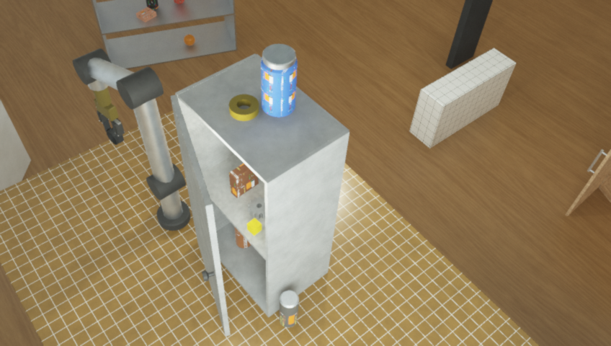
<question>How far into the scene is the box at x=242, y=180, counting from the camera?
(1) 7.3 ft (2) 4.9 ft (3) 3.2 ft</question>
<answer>2</answer>
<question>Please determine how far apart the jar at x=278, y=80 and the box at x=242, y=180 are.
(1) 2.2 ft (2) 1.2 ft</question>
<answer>2</answer>
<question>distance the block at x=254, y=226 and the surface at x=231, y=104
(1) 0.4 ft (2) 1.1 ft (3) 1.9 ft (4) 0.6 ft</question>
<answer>2</answer>
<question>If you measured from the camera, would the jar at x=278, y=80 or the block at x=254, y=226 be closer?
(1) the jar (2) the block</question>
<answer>1</answer>
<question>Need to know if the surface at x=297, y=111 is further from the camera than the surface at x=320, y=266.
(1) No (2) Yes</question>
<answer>1</answer>
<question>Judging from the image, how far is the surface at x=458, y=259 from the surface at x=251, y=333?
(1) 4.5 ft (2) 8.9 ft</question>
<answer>1</answer>
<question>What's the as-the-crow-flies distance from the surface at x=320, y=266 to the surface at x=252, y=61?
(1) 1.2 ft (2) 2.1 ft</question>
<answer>2</answer>
